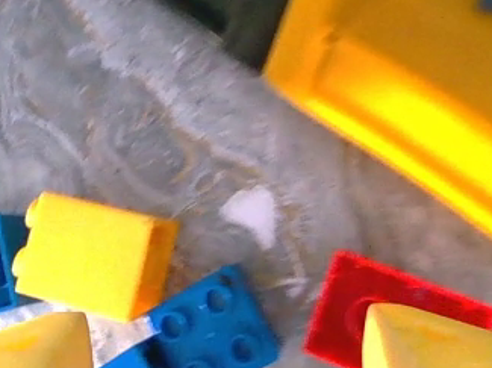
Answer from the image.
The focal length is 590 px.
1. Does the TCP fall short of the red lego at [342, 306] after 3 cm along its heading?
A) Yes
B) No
A
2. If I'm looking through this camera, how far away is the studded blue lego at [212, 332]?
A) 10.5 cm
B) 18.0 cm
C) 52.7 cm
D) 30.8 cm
B
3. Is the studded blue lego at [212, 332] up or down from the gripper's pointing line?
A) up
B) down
B
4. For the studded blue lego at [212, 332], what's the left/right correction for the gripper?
0.4 cm left
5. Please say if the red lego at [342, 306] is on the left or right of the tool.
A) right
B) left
A
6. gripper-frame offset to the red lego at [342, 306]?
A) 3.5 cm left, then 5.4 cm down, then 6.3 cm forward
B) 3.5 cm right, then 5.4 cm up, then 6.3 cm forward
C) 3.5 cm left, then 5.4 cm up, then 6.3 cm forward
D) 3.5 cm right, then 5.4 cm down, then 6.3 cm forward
D
